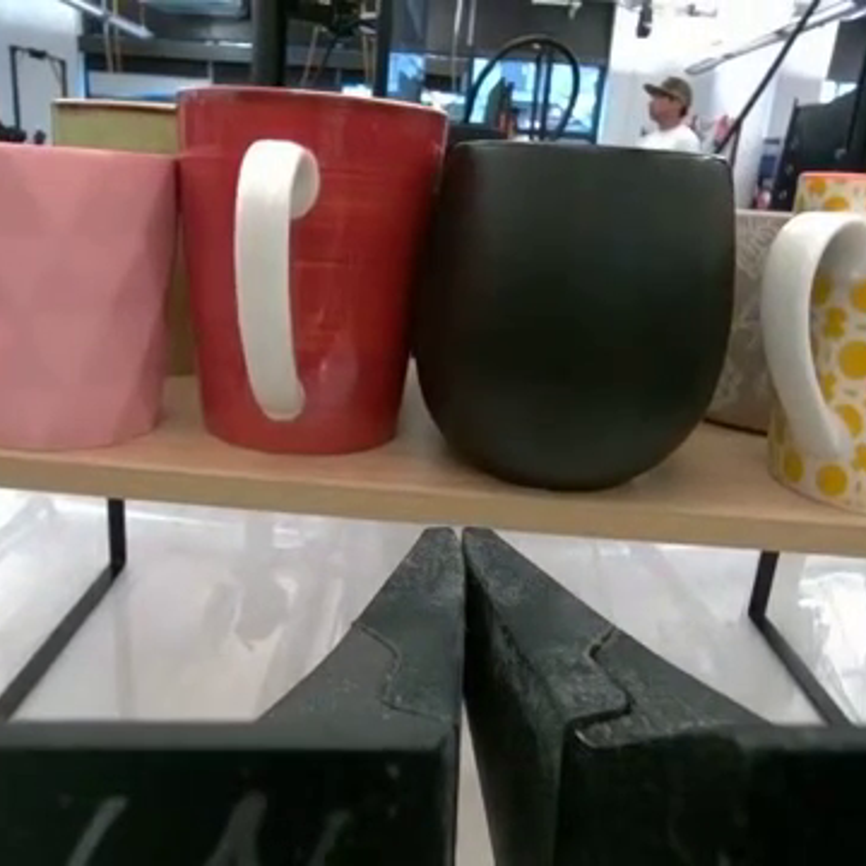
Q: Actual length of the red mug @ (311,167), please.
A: 12 cm
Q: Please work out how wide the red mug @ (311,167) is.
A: 8 cm
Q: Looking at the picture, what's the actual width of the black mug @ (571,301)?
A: 10 cm
